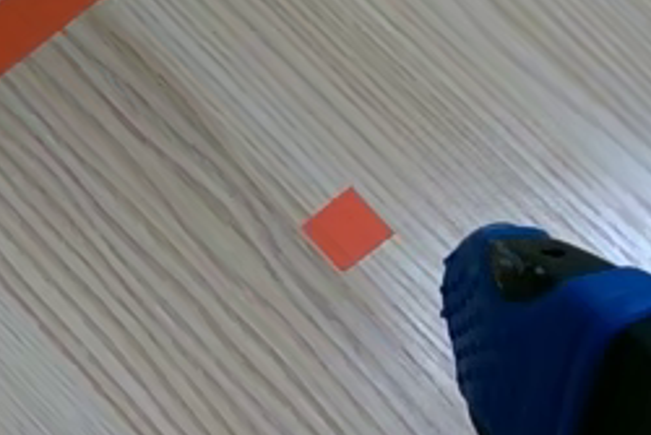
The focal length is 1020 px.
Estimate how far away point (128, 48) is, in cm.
31.9
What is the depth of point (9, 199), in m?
0.305
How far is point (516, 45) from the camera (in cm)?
32.4
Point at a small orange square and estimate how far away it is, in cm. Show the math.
Pixel: (347, 233)
Opposite edges: (320, 252), (372, 208)
Size in pixels = sqrt((372 - 320)^2 + (252 - 208)^2) = 68 px
Physical size ≈ 2.1 cm
Depth = focal length * physical size / size in pixels = 1020 * 2.1 / 68 = 31.5 cm
